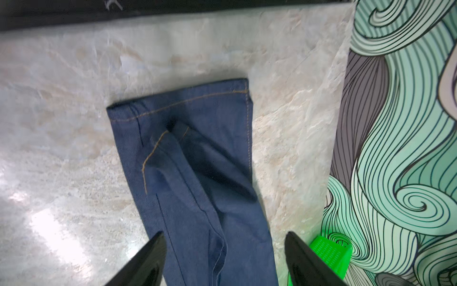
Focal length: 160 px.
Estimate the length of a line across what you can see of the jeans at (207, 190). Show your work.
Actual size: about 16.5 cm
Edges: (135, 204), (251, 182)
Size in the image = sqrt((251 - 135)^2 + (204 - 182)^2) = 118 px
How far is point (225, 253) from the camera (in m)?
0.233
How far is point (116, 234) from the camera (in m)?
0.178
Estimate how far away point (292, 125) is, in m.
0.309
